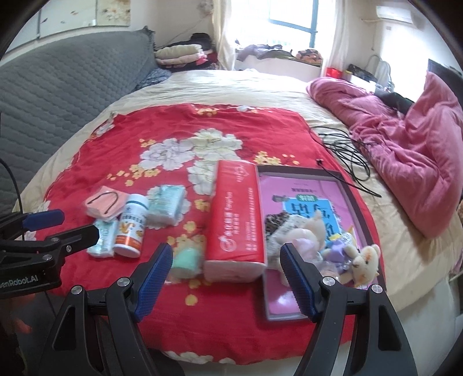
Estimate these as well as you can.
**Question:** What does the red tissue pack measure across, in millimeters? No need to be exact. Use a full sentence.
**Answer:** A grasp on the red tissue pack requires a jaw opening of about 71 millimeters.

**Question:** farther from camera: the white bottle or the shallow box? Use a full sentence.
**Answer:** Of the pair the white bottle and the shallow box, the one farther out is the shallow box.

**Question:** Does the red floral blanket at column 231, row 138 or the green sponge sit farther from the camera? Use a full sentence.
**Answer:** Of the red floral blanket and the green sponge, the more remote from the camera is the red floral blanket.

**Question:** Give the 3D distance separating the red floral blanket and the green sponge at column 185, row 260. Report lengths in millimeters. No need to be exact. Use a full sentence.
**Answer:** The estimated distance from the green sponge to the red floral blanket is 388 millimeters.

